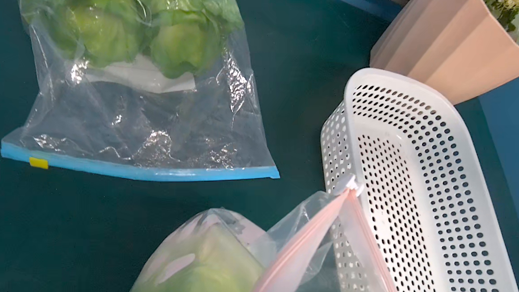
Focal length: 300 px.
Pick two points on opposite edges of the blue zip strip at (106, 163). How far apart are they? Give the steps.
Physical size ≈ 25.3 cm
Endpoints: (1, 154), (261, 178)
Apparent size = sqrt((261 - 1)^2 + (178 - 154)^2) = 261 px
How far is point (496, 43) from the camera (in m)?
0.363
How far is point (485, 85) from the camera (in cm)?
41.3
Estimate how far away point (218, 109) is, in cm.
31.1
